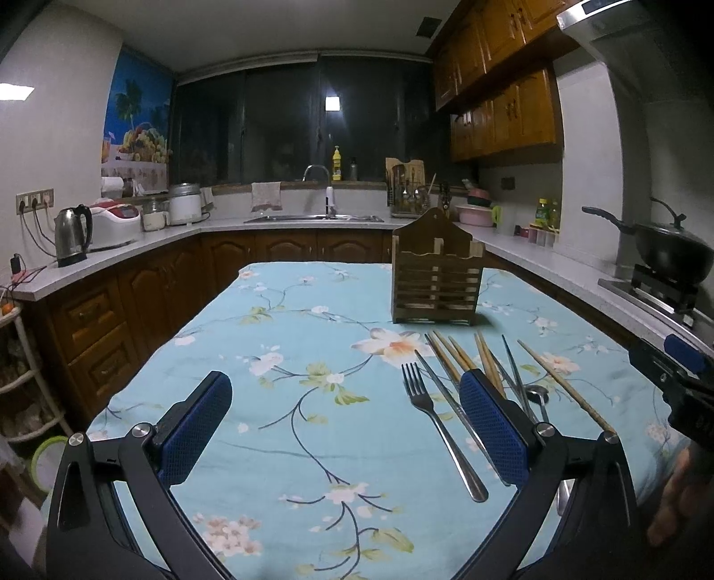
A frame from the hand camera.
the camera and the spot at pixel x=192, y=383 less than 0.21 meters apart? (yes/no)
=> no
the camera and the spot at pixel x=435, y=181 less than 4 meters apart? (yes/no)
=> yes
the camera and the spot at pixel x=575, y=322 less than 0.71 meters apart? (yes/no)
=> yes
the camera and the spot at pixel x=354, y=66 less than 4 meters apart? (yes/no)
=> yes
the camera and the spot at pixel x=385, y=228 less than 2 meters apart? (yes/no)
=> yes
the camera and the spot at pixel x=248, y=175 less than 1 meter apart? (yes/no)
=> no
